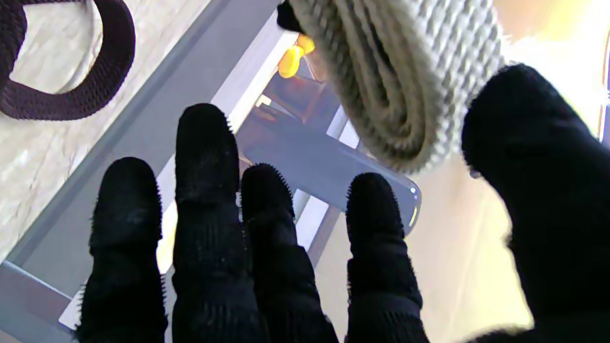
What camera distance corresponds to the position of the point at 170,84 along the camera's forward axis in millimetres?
480

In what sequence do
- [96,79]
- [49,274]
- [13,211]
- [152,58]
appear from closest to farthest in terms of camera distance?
[96,79] < [13,211] < [49,274] < [152,58]

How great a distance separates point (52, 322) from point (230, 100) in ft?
1.047

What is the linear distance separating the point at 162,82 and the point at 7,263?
27.0 cm

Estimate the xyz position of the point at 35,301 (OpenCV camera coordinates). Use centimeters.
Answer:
(-28.0, 13.4, 37.1)

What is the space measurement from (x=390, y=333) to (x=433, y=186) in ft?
1.459

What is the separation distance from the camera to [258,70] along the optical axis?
0.514 m

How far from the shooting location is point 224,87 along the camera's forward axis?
0.494 meters

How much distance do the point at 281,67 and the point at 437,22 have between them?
0.441 meters

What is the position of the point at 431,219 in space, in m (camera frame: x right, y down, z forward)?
(0.168, 0.064, 0.507)

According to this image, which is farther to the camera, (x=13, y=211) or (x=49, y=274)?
(x=49, y=274)

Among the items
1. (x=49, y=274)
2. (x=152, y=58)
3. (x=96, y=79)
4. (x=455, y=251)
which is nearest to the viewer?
(x=96, y=79)

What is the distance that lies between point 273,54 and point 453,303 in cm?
40.9

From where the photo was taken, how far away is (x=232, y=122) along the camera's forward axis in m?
0.481

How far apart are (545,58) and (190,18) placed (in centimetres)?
58.8

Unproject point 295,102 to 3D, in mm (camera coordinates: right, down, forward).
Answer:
(-14, -95, 509)

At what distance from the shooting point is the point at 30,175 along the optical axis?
33.5 centimetres

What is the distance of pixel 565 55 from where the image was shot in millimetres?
664

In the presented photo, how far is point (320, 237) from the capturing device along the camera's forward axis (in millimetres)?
452

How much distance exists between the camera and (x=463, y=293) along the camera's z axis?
0.484 metres

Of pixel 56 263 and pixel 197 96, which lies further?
pixel 197 96

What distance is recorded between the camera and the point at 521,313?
19.42 inches

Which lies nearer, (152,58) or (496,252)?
(152,58)
